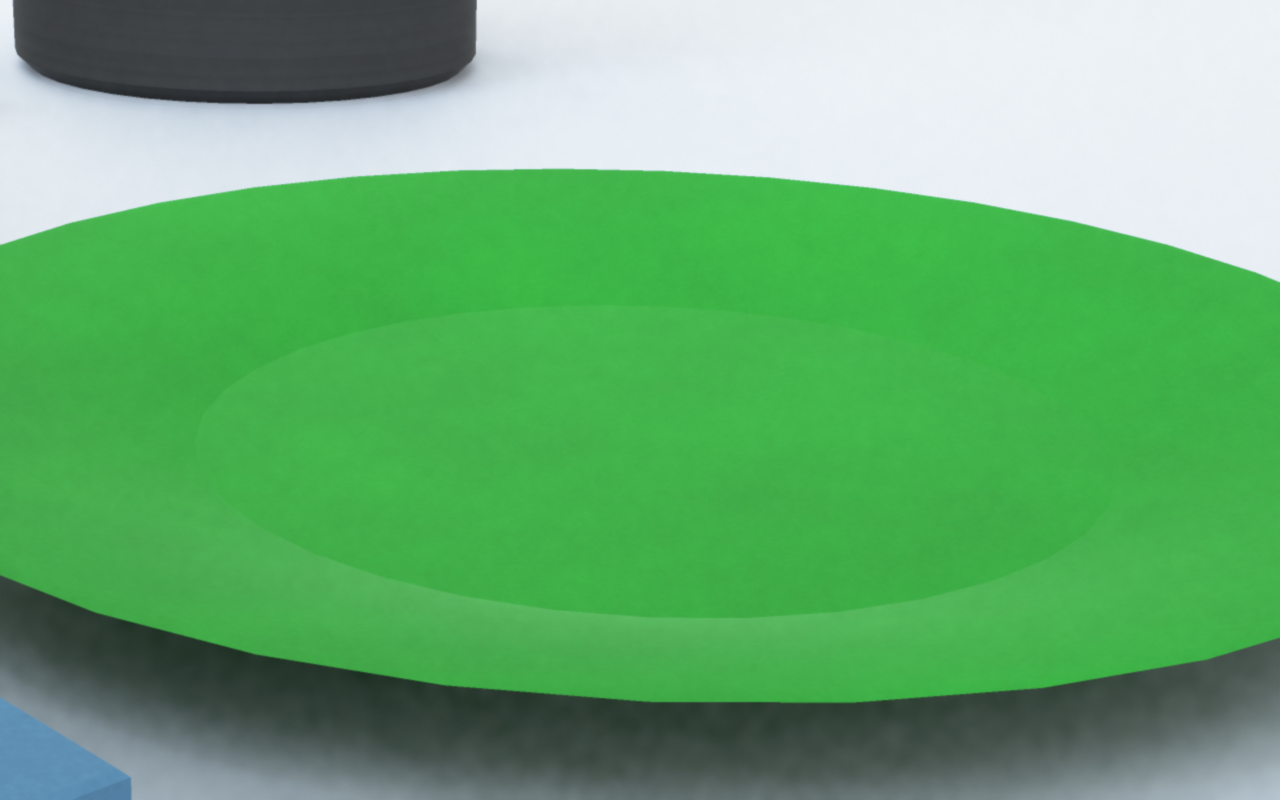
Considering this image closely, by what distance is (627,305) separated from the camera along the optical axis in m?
0.416

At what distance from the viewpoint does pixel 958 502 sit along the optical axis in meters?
0.328

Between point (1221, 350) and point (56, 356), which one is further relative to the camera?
point (1221, 350)

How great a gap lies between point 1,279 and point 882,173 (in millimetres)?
235

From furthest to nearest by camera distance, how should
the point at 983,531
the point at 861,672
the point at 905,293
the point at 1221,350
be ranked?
the point at 905,293, the point at 1221,350, the point at 983,531, the point at 861,672

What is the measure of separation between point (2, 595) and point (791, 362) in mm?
145

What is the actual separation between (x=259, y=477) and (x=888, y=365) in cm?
11.4

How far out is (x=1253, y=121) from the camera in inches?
24.40

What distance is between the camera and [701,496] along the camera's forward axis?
1.070 ft

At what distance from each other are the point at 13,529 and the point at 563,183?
194 millimetres

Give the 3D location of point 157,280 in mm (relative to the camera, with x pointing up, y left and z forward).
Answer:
(20, 81, 390)

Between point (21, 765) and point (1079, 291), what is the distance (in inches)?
9.98

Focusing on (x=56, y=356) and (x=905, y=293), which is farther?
(x=905, y=293)

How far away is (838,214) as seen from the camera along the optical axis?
44.2cm

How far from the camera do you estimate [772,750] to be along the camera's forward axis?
26.2 centimetres

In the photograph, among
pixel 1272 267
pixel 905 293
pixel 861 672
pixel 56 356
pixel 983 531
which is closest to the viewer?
pixel 861 672

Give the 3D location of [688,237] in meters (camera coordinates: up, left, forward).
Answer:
(0.031, -0.009, 0.435)

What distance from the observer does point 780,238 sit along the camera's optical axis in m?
0.434

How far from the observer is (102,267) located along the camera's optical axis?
0.389 metres

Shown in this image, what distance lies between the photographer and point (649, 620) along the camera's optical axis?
0.282 metres

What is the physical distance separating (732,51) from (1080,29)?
13.4 centimetres

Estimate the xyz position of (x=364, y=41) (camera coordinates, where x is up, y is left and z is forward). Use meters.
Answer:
(0.092, 0.071, 0.594)
